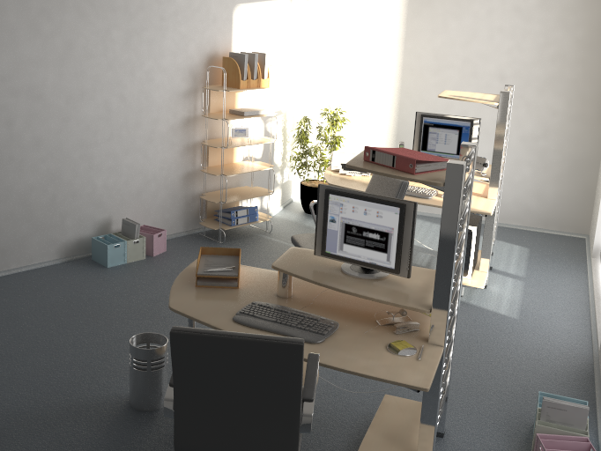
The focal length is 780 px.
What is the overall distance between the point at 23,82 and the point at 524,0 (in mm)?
4645

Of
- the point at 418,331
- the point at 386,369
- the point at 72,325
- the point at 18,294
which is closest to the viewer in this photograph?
the point at 386,369

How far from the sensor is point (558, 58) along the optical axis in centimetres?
747

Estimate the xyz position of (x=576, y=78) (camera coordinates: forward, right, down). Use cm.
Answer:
(747, 258, -138)

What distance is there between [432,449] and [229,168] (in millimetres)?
3897

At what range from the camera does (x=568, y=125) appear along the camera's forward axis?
25.0 feet

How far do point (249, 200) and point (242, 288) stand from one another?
144 inches

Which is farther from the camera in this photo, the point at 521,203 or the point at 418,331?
the point at 521,203

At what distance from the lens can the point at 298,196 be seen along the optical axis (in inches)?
340

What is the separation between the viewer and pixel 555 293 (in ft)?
20.8

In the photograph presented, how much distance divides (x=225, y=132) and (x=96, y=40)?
1617 mm

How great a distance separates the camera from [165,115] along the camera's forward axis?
670 cm

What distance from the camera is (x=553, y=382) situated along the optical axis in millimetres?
4905

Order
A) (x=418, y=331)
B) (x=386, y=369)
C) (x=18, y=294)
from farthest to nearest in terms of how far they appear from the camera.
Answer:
1. (x=18, y=294)
2. (x=418, y=331)
3. (x=386, y=369)

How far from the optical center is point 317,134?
8.01 metres

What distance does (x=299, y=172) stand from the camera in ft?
26.0

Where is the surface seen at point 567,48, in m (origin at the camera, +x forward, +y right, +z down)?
(7.42, 2.49, -1.66)

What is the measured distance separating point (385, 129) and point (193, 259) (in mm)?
2715

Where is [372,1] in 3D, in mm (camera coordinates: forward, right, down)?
(7851, 724, -2265)

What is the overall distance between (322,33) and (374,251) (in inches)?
187

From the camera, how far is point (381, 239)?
3802 millimetres

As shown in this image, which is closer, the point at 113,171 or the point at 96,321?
the point at 96,321

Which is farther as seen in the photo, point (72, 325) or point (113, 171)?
point (113, 171)
